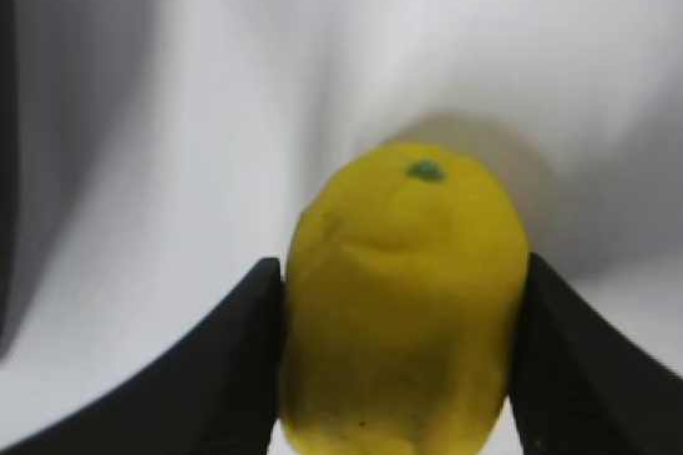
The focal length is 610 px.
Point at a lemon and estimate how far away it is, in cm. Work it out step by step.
Location: (408, 259)
Edges: (287, 294), (512, 333)
Size in pixels = sqrt((512 - 287)^2 + (333 - 294)^2) = 228 px
True size ≈ 3.8 cm
Distance from the camera = focal length * true size / size in pixels = 610 * 3.8 / 228 = 10.2 cm
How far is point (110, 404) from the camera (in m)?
0.071
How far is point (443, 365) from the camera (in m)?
0.096
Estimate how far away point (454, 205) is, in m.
0.100
